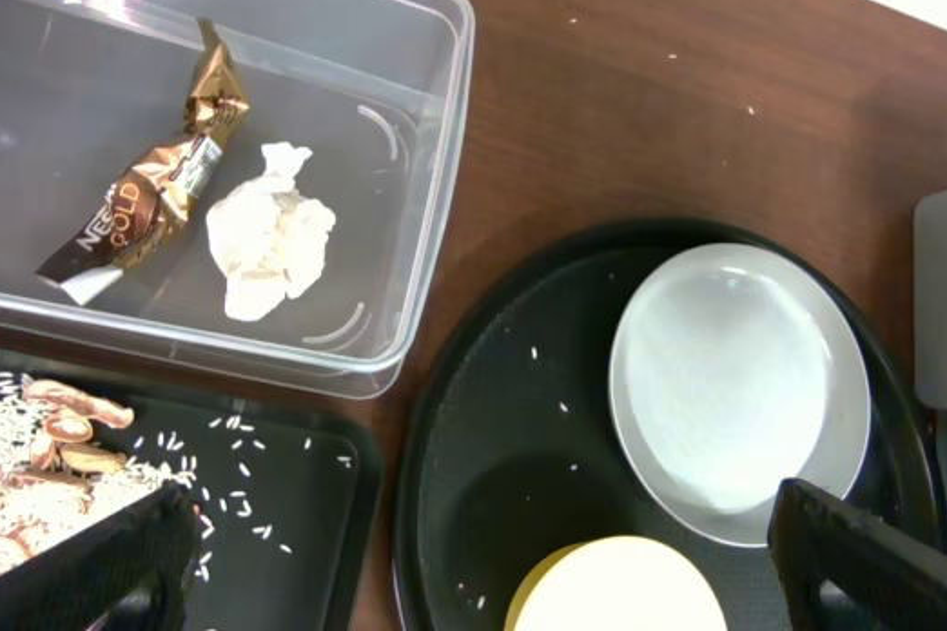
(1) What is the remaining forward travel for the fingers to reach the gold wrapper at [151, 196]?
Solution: 21.6 centimeters
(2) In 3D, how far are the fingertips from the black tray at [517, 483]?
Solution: 25.4 centimeters
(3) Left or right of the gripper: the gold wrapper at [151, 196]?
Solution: Left
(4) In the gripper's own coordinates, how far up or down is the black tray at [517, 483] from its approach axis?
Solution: Down: 16.9 centimeters
